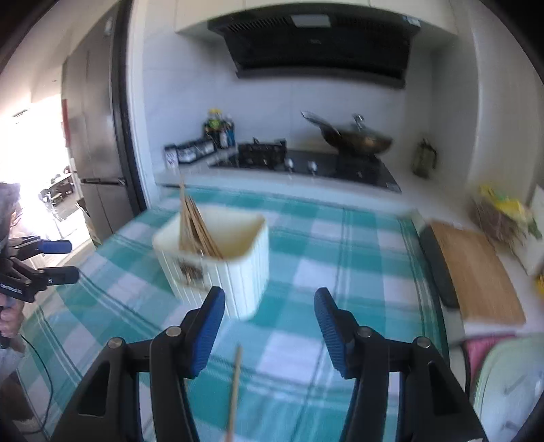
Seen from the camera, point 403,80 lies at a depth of 62.8 centimetres.
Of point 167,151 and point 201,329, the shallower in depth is point 201,329.
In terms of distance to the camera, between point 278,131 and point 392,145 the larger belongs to point 278,131.
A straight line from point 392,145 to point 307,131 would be 48.4 centimetres long.
